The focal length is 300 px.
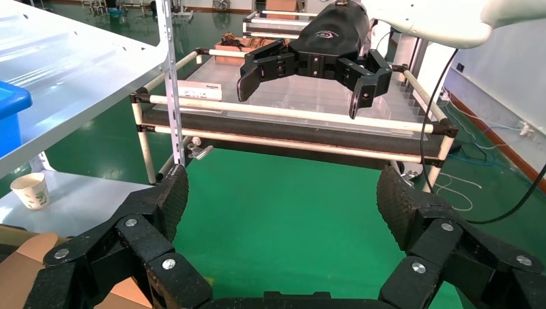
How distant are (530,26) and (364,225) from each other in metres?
2.745

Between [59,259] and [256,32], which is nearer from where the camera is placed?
[59,259]

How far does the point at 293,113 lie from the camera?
0.962 m

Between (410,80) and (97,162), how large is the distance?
194.1cm

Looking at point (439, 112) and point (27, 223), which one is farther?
point (439, 112)

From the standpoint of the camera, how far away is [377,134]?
99.1cm

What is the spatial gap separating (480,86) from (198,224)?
10.430ft

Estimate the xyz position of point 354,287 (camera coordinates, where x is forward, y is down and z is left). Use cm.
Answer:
(50.0, 22.6, -13.8)

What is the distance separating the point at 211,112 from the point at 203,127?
0.213ft

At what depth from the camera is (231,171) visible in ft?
2.416

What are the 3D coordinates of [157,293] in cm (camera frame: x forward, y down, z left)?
(8.3, 4.0, 3.3)

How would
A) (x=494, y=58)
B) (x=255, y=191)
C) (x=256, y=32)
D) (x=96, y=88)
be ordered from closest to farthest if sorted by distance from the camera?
1. (x=96, y=88)
2. (x=255, y=191)
3. (x=256, y=32)
4. (x=494, y=58)

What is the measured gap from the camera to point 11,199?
760 mm

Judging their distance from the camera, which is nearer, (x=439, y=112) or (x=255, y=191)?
(x=255, y=191)

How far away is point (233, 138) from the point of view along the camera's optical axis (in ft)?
3.282

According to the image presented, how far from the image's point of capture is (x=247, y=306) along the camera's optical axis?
0.225ft

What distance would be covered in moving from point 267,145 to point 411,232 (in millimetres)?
888

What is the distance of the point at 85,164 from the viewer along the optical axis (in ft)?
6.380

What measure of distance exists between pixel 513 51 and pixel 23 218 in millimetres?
3303

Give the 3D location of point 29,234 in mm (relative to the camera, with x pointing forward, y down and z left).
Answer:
(609, 170, 513)

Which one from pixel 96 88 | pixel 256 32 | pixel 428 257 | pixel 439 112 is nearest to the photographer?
pixel 428 257

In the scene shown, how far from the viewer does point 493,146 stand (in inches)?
98.29

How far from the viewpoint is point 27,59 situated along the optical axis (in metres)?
0.517
